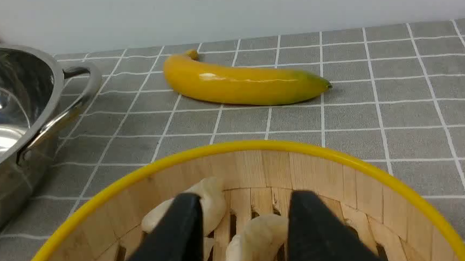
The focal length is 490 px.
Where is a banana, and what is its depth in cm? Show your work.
Pixel: (215, 83)
Edge pixels: (163, 68), (313, 97)
Apparent span = √((313 - 163)² + (97 - 68)²) = 153 px
Real span ≈ 15.6 cm
Depth = focal length × real span / apparent span = 490 × 15.6 / 153 = 50.0 cm
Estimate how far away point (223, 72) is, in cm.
47.0
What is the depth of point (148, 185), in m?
0.326
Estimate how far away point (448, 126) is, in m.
0.396
